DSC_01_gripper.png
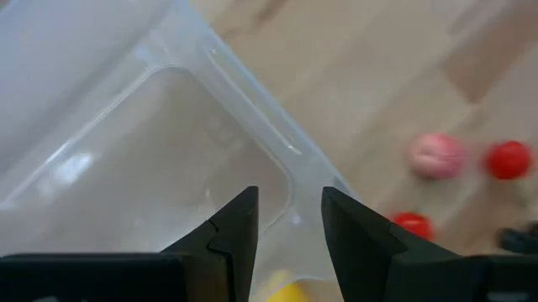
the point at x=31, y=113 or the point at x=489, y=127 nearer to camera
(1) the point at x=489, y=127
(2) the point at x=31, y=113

2

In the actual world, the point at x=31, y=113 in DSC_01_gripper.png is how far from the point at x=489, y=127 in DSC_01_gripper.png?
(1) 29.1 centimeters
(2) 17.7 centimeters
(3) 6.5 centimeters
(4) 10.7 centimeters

1

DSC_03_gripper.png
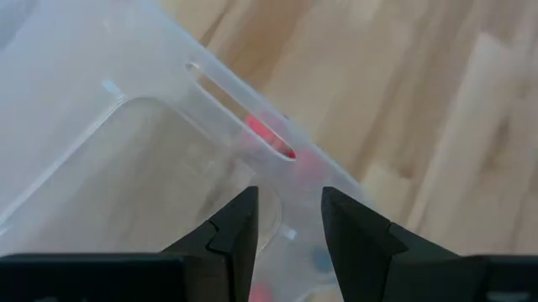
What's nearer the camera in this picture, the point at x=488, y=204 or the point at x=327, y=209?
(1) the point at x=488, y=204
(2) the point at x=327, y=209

2

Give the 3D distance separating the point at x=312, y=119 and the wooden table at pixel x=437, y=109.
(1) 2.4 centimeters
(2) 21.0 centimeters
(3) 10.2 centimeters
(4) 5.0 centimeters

3

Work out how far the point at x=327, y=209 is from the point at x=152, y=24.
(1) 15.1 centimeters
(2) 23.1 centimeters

1

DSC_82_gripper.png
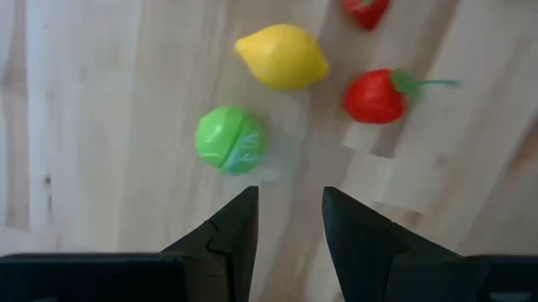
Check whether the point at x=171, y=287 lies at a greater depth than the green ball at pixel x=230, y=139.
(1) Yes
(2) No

2

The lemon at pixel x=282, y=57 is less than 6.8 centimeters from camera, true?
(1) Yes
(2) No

2

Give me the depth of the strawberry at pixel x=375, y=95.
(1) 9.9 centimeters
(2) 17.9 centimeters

2

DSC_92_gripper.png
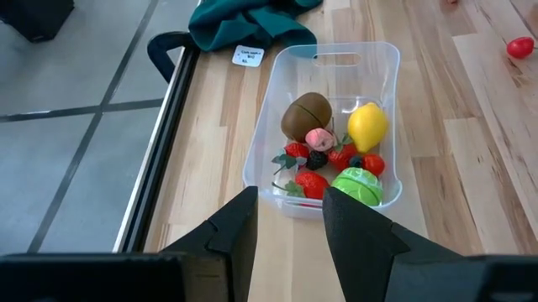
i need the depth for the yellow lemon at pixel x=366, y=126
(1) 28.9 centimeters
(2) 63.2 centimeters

1

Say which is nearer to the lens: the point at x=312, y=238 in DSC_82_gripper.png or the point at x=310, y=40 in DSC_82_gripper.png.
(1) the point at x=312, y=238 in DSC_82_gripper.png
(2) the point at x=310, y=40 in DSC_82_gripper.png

2

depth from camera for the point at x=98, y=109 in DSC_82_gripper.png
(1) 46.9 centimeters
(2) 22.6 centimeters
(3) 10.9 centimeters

2

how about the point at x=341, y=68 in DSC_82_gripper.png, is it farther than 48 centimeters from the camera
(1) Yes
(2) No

2

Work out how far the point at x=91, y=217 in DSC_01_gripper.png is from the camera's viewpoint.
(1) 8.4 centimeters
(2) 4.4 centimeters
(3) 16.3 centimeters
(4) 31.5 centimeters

3

